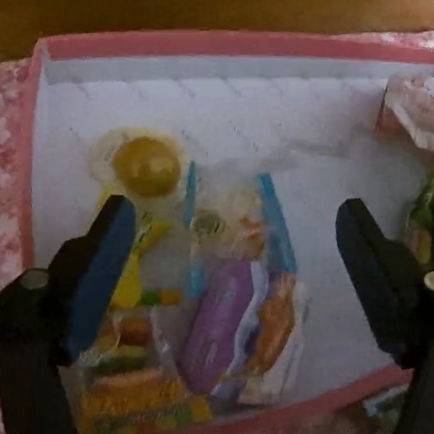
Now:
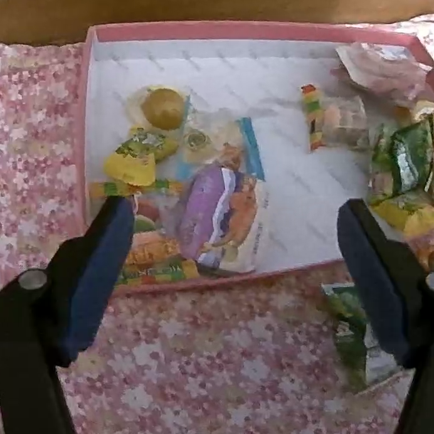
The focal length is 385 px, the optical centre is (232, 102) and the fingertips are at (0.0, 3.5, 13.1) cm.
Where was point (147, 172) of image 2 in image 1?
[130, 285]
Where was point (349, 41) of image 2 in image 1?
[383, 59]
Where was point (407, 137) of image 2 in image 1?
out of view
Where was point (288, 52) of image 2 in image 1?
[310, 74]
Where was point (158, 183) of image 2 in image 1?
[148, 298]
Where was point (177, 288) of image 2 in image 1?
out of view
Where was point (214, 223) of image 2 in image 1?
[236, 344]
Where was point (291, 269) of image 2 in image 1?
[328, 392]
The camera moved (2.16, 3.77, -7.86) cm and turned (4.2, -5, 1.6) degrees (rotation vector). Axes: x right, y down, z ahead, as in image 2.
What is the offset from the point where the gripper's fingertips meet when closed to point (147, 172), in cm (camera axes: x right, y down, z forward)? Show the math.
Same point in image 1: (130, 285)
Lens distortion: too large to triangulate
Depth by eye ≈ 20.3 cm
Right of the camera ≈ -4.6 cm
Down from the camera ≈ 3.8 cm
From the fingertips = (right, down, depth) − fingertips = (-4.6, 3.8, 20.3) − (0.0, 3.5, 13.1) = (-4.6, 0.3, 7.2) cm
Between the fingers? no
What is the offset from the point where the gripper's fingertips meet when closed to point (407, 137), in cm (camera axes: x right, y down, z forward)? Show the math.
Same point in image 1: out of view, so can't triangulate
Depth by eye ≈ 24.3 cm
Right of the camera ≈ 12.0 cm
Down from the camera ≈ 2.4 cm
From the fingertips = (right, down, depth) − fingertips = (12.0, 2.4, 24.3) − (0.0, 3.5, 13.1) = (12.0, -1.1, 11.2) cm
Between the fingers? no
